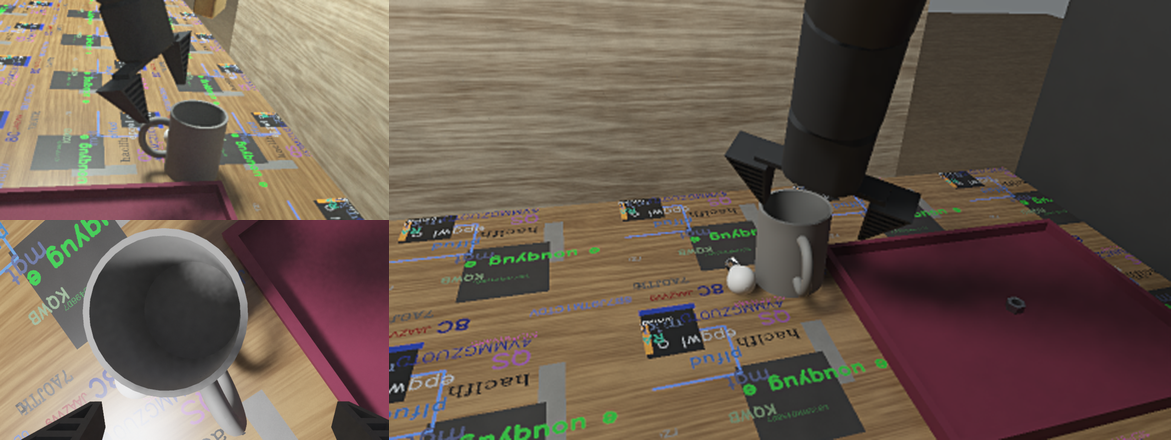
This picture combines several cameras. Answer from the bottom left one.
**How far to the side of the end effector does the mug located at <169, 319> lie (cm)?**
left by 2.6

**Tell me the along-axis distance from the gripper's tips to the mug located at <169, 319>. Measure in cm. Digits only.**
10.4

